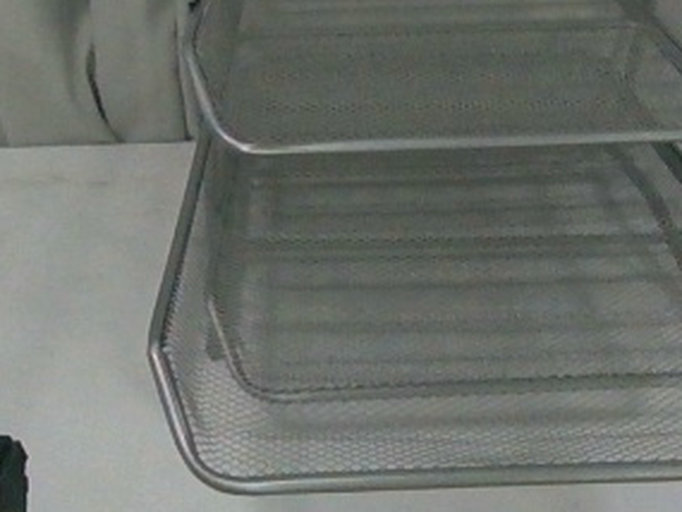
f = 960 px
**Question:** distance from camera to the spot at pixel [63, 362]?
**Answer:** 20.8 inches

**Question:** distance from camera to the spot at pixel [106, 25]?
**Answer:** 26.2 inches

**Question:** distance from camera to the spot at pixel [29, 39]?
**Answer:** 26.2 inches

**Question:** distance from camera to the spot at pixel [331, 10]?
**Answer:** 27.3 inches

